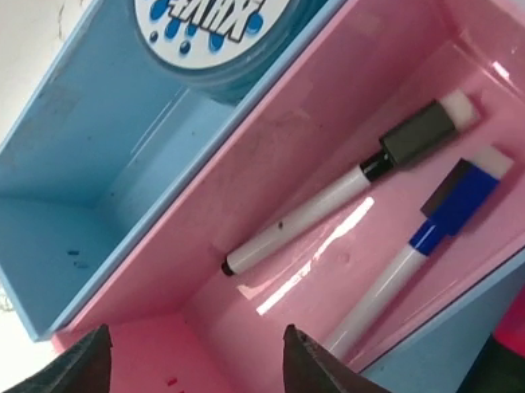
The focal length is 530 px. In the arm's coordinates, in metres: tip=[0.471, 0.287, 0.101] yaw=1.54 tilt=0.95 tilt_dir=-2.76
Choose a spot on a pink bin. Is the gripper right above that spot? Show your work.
Pink bin: at (424, 31)
Where the gripper would land: (292, 315)
Gap right in the picture: about 0.055 m
Gap up in the picture: about 0.095 m
Picture right, in the arm's axes = (cos(yaw), sin(yaw)) = (cos(1.54), sin(1.54)) = (0.031, 1.000)
Picture up, in the arm's axes = (-sin(yaw), cos(yaw)) = (-1.000, 0.031)
Move = gap right * picture right + gap up * picture up = 0.055 * (0.031, 1.000) + 0.095 * (-1.000, 0.031) = (-0.093, 0.058) m
Goal = tip + move = (0.471, 0.287) + (-0.093, 0.058) = (0.378, 0.345) m
Distance to move = sqrt((-0.093)^2 + 0.058^2) = 0.110 m
Lined up (within 0.02 m)? 0.110 >= 0.02, so no
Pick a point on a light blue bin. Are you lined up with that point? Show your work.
Light blue bin: at (112, 136)
Where the gripper would land: (292, 315)
Gap right in the picture: about -0.076 m
Gap up in the picture: about 0.080 m
Picture right, in the arm's axes = (cos(yaw), sin(yaw)) = (cos(1.54), sin(1.54)) = (0.031, 1.000)
Picture up, in the arm's axes = (-sin(yaw), cos(yaw)) = (-1.000, 0.031)
Move = gap right * picture right + gap up * picture up = -0.076 * (0.031, 1.000) + 0.080 * (-1.000, 0.031) = (-0.082, -0.074) m
Goal = tip + move = (0.471, 0.287) + (-0.082, -0.074) = (0.389, 0.213) m
Distance to move = sqrt((-0.082)^2 + (-0.074)^2) = 0.110 m
Lined up (within 0.02 m)? 0.110 >= 0.02, so no
